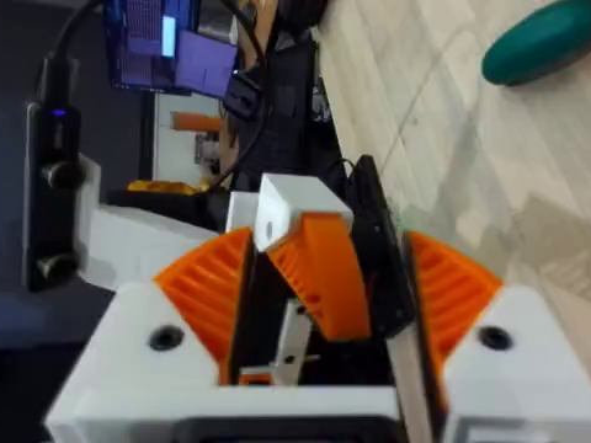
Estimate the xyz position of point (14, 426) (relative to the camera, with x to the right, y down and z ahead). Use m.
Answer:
(-0.842, 0.617, 1.416)

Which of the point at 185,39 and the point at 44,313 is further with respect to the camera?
the point at 44,313

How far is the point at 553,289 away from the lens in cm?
27.1

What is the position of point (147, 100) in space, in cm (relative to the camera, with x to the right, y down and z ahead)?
(-71.4, -58.8, 222.0)

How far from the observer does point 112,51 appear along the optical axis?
1.724 metres

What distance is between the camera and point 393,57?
460 millimetres

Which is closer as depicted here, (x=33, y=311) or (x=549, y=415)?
(x=549, y=415)

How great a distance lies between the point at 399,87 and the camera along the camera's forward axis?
1.472 ft

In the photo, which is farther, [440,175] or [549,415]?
[440,175]

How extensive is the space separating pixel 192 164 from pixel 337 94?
5.585 feet

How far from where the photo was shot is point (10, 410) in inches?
56.88

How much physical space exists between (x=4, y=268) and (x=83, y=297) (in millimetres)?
322

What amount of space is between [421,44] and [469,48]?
0.072m

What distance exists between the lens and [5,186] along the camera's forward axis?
1976 mm

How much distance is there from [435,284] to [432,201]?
27.1cm

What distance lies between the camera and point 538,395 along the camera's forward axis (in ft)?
0.306

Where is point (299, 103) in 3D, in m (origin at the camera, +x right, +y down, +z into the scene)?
(0.007, -0.187, 0.714)

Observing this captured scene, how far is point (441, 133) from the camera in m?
0.382

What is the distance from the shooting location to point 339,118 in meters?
0.592

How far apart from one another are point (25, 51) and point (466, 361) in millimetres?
2484

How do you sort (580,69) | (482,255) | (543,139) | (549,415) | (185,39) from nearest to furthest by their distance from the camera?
1. (549,415)
2. (580,69)
3. (543,139)
4. (482,255)
5. (185,39)

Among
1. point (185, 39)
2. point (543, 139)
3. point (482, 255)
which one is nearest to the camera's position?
point (543, 139)

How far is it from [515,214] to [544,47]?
0.109 metres
